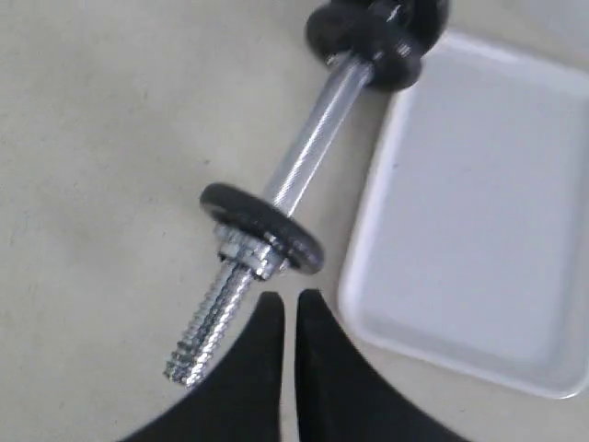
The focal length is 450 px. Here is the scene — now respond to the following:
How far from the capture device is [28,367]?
31.6cm

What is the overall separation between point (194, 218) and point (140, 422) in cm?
14.5

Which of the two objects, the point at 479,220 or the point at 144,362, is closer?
the point at 144,362

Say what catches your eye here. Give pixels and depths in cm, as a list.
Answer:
- chrome star nut (244, 251): 24.0 cm

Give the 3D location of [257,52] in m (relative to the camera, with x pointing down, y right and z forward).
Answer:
(-0.127, -0.031, 0.388)

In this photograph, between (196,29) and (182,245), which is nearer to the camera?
(182,245)

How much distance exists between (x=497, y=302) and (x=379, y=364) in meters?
0.103

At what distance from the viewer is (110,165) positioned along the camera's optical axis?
1.168ft

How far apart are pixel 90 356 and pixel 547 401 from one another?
330 millimetres

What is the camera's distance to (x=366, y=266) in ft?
1.134

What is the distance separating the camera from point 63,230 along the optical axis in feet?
1.120

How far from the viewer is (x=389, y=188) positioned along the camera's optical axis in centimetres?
36.4

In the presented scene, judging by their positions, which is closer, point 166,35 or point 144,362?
point 144,362

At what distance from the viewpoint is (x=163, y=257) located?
34.1cm

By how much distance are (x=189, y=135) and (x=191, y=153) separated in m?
0.015

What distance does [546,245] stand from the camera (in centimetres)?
36.3

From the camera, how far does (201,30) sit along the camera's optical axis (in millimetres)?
389

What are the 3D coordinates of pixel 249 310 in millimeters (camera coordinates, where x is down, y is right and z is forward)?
(81, -32, 336)
